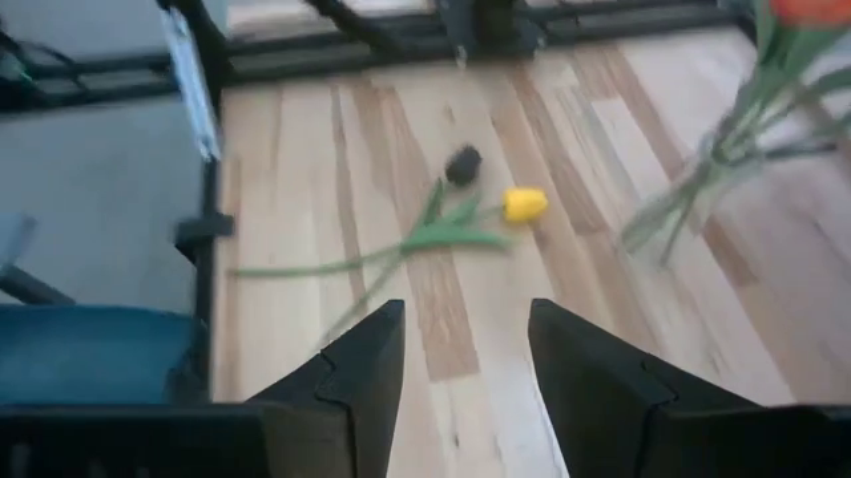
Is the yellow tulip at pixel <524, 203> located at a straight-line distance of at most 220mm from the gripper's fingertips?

no

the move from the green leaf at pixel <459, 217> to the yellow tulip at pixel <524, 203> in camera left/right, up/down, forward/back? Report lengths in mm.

64mm to the right, 12mm up, 15mm back

